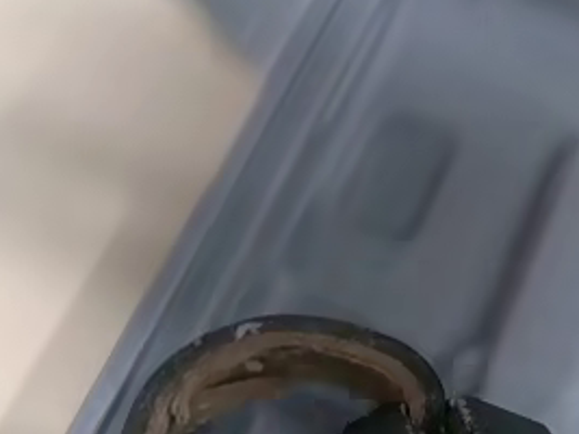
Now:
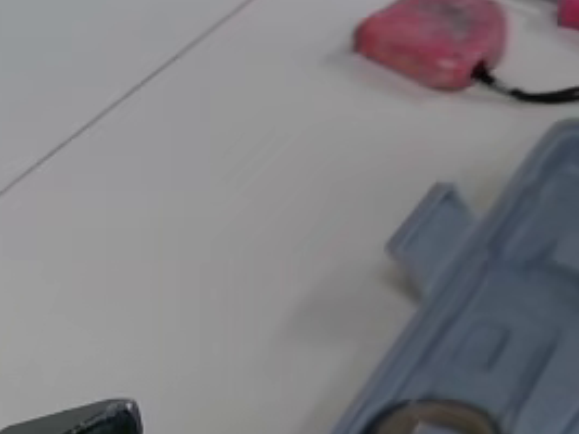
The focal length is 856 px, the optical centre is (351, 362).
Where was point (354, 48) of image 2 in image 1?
out of view
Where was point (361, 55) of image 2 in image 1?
out of view
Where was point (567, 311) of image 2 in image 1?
[573, 84]
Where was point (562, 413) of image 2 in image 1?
out of view
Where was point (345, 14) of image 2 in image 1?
out of view
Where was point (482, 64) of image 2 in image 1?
out of view
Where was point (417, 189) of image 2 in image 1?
out of view
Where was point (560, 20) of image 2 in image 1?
out of view
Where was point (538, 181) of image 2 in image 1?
out of view
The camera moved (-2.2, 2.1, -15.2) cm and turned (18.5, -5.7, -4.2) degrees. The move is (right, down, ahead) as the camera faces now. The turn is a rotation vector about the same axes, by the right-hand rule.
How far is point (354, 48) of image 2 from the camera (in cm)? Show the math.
Match in image 1: out of view, so can't triangulate
Estimated depth ≈ 39.8 cm
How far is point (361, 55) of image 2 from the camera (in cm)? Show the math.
Match in image 1: out of view, so can't triangulate
Estimated depth ≈ 39.8 cm
